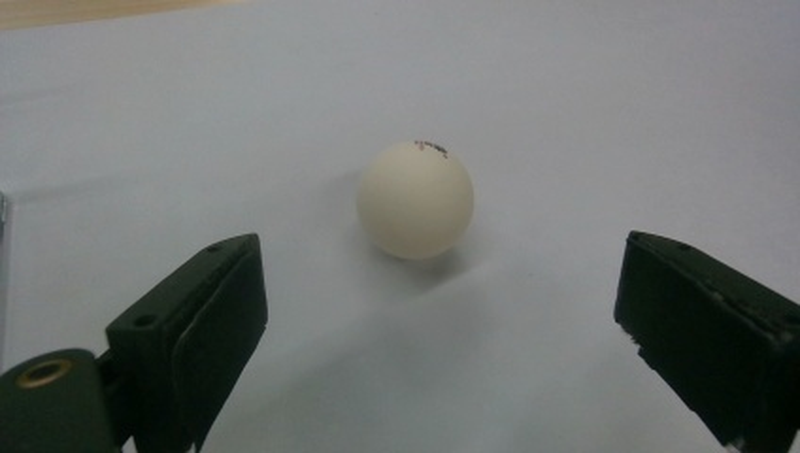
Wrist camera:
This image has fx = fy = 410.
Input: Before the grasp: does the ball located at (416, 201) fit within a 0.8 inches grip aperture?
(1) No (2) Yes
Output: 1
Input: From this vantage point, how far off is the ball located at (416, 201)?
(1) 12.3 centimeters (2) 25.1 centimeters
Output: 1
